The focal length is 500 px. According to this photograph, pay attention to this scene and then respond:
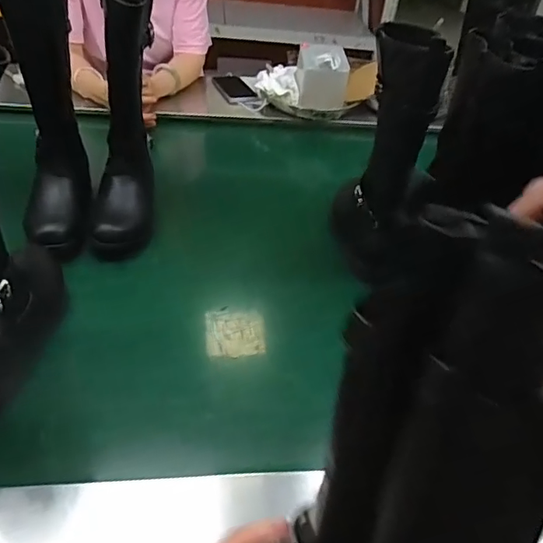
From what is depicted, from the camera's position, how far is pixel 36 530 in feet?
2.343

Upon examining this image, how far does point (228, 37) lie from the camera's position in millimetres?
2290

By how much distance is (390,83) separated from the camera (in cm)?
62.6

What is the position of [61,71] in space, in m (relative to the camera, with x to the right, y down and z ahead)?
(-0.295, -0.279, 0.706)

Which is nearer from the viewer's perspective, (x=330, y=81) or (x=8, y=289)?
(x=8, y=289)

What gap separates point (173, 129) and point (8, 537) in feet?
2.935

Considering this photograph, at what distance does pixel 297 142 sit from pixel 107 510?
92.0cm

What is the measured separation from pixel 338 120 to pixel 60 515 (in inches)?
37.03

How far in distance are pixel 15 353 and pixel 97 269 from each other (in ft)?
0.639

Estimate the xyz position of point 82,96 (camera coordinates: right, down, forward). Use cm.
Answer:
(-42.4, -39.4, 113.3)

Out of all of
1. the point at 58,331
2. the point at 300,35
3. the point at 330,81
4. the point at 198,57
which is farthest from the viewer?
the point at 300,35

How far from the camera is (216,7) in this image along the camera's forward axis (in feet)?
7.883

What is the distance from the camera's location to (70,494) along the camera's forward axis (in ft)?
2.454

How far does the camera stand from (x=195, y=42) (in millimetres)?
1236

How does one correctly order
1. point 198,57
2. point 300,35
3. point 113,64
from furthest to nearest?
point 300,35 > point 198,57 > point 113,64

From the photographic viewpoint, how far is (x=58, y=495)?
0.738 m

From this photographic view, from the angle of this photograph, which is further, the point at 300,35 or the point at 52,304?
the point at 300,35

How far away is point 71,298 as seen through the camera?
2.182 ft

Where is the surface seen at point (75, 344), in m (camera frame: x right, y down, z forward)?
(-0.233, 0.086, 0.600)

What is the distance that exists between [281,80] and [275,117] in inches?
3.32

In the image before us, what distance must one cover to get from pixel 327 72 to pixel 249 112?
207mm

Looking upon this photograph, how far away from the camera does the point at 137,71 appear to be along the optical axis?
718 millimetres

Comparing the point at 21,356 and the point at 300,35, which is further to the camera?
the point at 300,35
